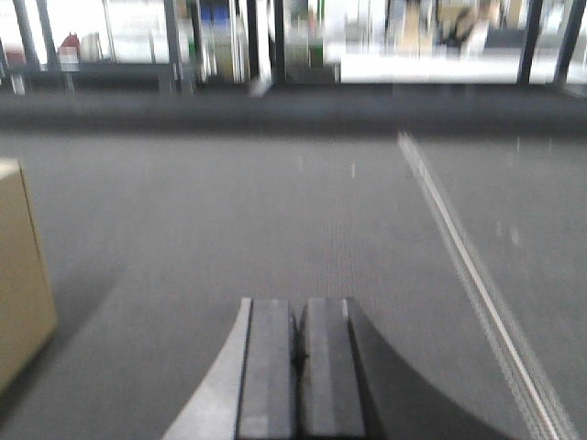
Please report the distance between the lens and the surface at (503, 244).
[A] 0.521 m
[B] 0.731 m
[A]
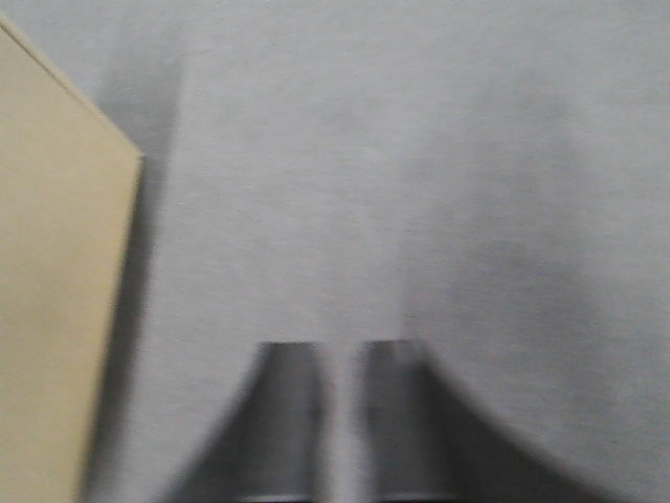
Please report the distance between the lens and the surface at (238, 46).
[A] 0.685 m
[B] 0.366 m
[B]
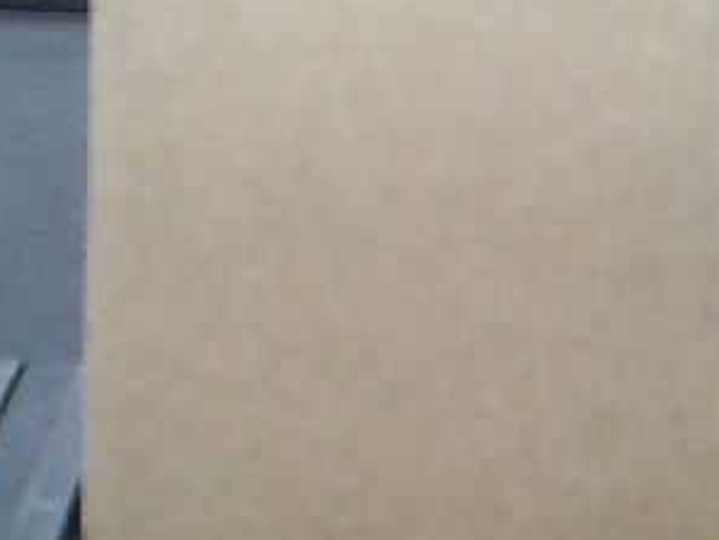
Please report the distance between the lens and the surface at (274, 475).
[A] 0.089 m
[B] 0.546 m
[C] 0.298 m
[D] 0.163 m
[A]
